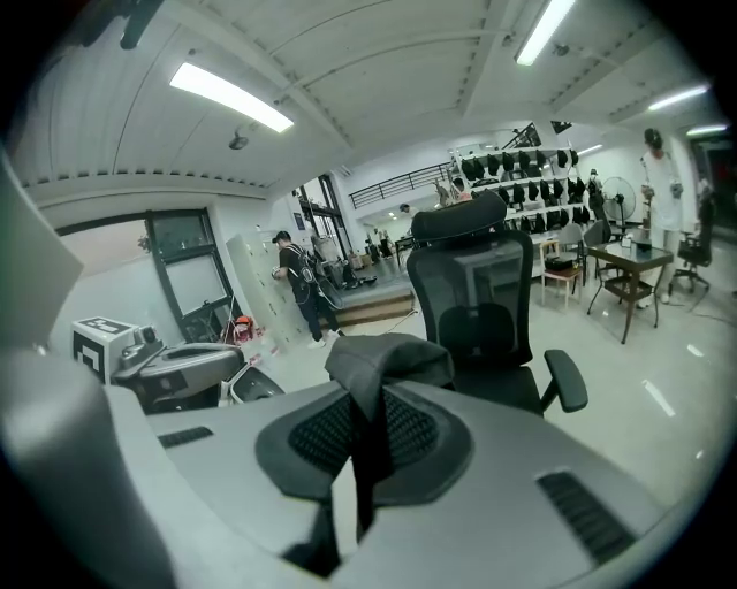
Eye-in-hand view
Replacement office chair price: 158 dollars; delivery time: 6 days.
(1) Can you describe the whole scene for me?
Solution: This is a fisheye view of a bright indoor room with white walls, strip lights and a shiny pale floor. A black office chair stands near the middle, with a table and more chairs to the right and rows of dark items on white shelves behind. A person in dark clothes with a backpack stands to the left, near some pale lockers.
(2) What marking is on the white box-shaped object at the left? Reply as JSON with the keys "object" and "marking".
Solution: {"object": "white box-shaped object", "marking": "black and white square pattern"}
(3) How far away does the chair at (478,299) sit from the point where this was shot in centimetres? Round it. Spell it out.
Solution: Sixty-four centimetres
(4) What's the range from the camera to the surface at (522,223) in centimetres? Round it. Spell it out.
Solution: One hundred seventy-seven centimetres
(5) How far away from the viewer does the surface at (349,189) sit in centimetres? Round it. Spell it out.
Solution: Five hundred thirty-six centimetres
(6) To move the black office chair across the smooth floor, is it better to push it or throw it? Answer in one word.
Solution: Push
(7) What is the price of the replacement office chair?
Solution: 158 dollars
